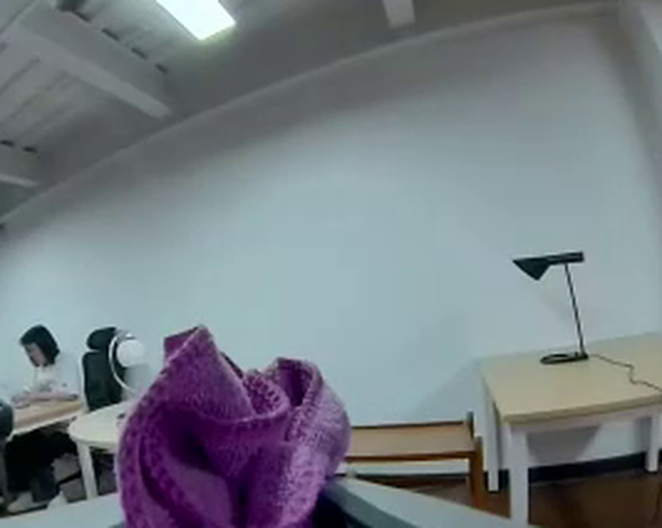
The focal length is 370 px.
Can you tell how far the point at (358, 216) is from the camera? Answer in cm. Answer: Roughly 208.0 cm
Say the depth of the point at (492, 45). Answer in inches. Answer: Roughly 75.5 in
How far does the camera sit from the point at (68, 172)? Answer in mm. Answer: Roughly 2743 mm
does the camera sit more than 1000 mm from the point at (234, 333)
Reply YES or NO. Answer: YES
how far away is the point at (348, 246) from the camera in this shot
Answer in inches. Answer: Roughly 82.1 in
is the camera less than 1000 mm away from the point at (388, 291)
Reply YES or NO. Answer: NO
